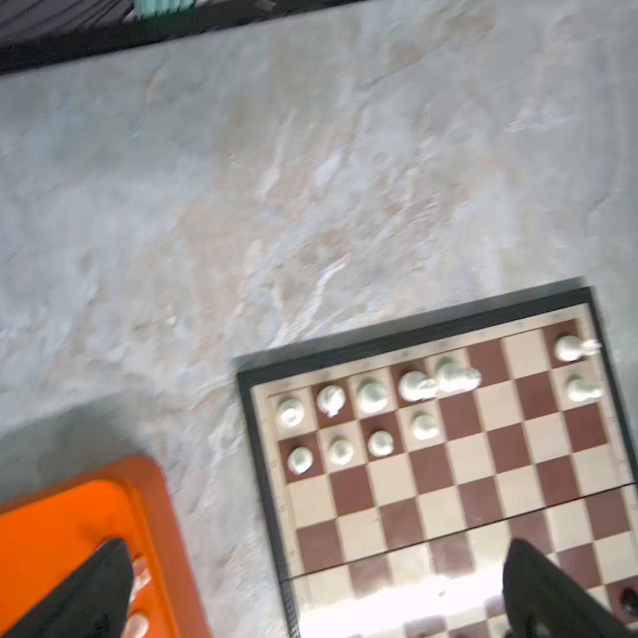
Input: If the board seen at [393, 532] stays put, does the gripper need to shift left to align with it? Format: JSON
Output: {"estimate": false}
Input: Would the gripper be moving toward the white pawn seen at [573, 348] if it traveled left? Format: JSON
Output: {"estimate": false}
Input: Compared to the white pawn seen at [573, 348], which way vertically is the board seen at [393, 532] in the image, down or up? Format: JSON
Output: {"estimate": "down"}
